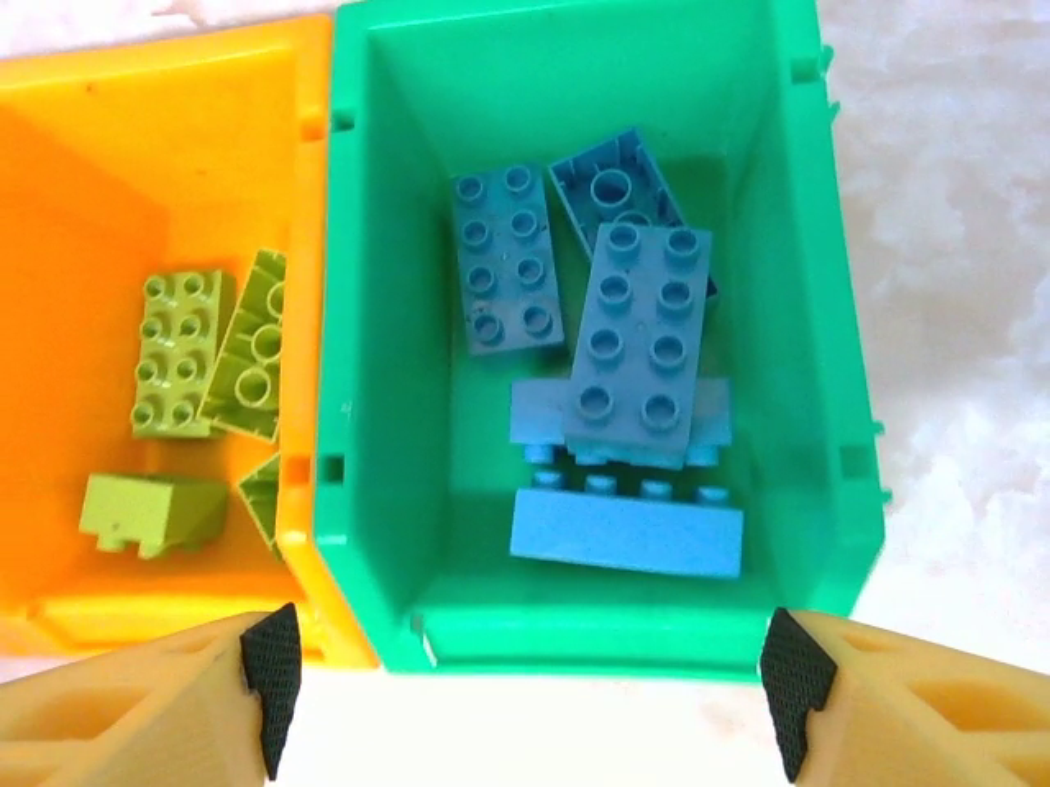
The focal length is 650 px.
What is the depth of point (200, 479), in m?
0.237
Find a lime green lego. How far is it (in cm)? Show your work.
Position in the image: (155, 512)
Opposite edges: (148, 558), (157, 475)
Span in the image = √((157 - 148)² + (558 - 475)²) = 83 px
Actual span ≈ 2.7 cm
Depth = focal length · actual span / span in the image = 650 · 2.7 / 83 = 21.1 cm
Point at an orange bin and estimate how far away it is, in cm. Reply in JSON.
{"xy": [173, 154], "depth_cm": 21.9}
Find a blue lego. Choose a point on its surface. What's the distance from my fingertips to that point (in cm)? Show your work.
Where the fingertips would meet: pixel (529, 644), depth ≈ 9.3 cm
Blue lego: pixel (504, 253), depth ≈ 21.1 cm
Ahead = object depth - fingertip depth = 21.1 - 9.3 = 11.8 cm
Right of the fingertips ≈ -0.7 cm
Down from the fingertips ≈ -8.3 cm
Distance = √(ahead² + right² + down²) = √(11.8² + (-0.7)² + (-8.3)²) = 14.4 cm
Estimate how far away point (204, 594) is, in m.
0.191
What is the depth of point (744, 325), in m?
0.195
